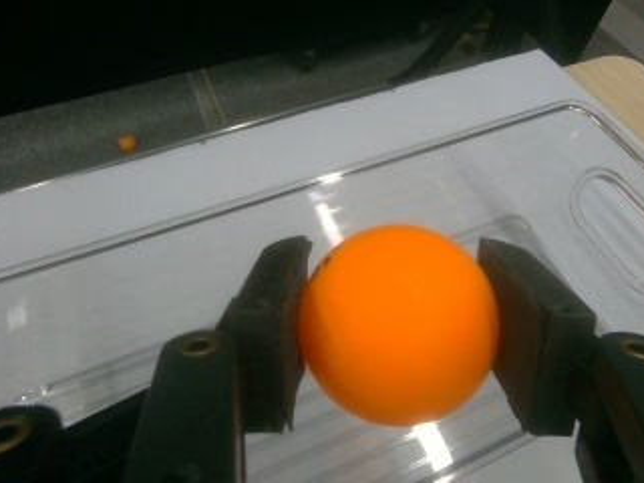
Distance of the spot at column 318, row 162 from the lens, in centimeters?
Roughly 25.1 cm.

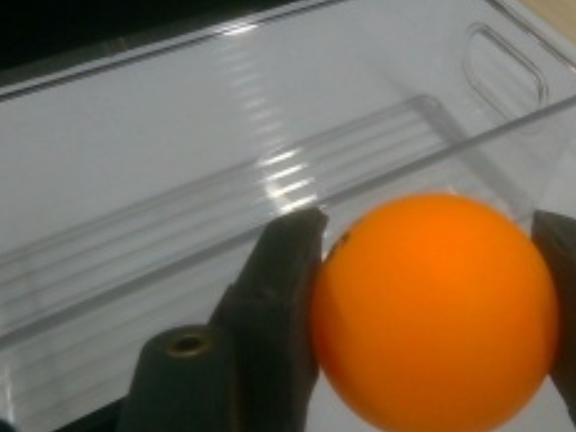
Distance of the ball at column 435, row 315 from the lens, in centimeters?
Roughly 6.6 cm.

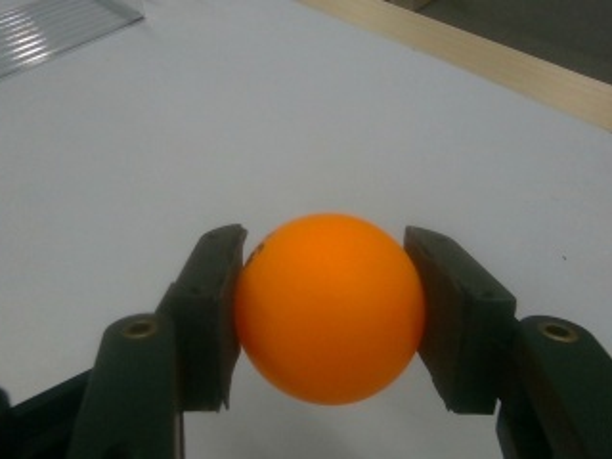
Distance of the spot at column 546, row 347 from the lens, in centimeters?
Roughly 6.4 cm.

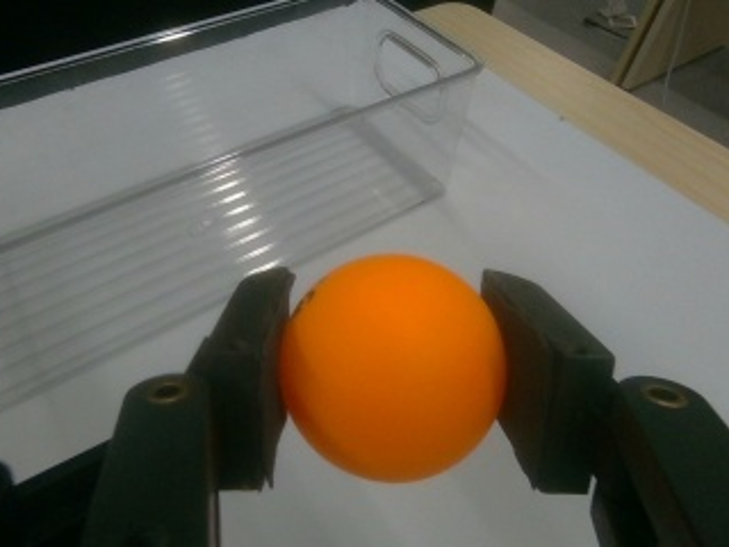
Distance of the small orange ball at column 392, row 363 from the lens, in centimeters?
Roughly 7.5 cm.

